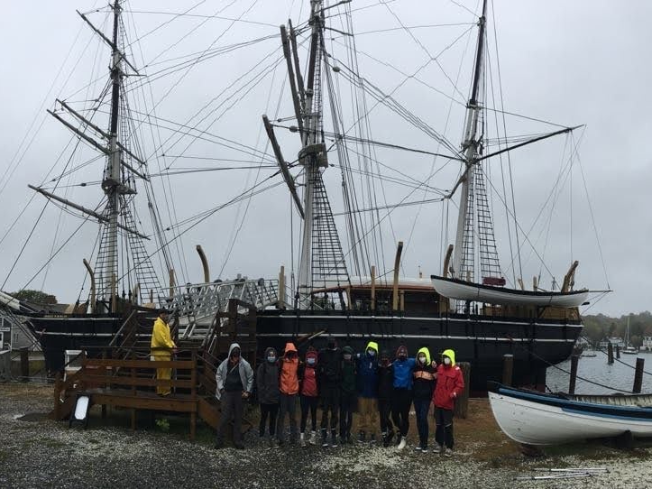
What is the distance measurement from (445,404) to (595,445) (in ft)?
11.0

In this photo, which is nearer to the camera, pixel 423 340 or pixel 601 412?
pixel 601 412

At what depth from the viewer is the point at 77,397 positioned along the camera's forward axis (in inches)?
498

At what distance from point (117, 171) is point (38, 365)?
536 inches

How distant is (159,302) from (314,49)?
13.0 metres

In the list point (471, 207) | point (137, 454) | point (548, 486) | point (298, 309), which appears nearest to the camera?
point (548, 486)

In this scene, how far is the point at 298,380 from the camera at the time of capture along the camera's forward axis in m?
11.4

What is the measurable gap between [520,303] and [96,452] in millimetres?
16878

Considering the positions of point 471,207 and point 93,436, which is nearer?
point 93,436

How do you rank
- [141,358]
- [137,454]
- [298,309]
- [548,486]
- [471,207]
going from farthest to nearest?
1. [471,207]
2. [298,309]
3. [141,358]
4. [137,454]
5. [548,486]

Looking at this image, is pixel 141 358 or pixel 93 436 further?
pixel 141 358

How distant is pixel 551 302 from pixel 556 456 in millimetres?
13332

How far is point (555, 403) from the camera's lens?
11.0m

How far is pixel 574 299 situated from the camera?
2359 centimetres

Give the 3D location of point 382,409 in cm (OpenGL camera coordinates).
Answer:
(109, -315, -1137)

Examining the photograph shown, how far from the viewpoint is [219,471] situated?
9.18 meters

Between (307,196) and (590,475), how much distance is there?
55.4 feet

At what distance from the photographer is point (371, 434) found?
1170 cm

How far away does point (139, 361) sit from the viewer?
12345 mm

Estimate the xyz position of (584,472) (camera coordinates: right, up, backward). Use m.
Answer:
(4.09, -3.60, -9.37)

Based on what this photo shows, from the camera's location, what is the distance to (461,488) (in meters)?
8.60

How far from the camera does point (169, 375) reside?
12583 mm

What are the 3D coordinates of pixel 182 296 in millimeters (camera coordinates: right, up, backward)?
(-4375, -1585, -18194)
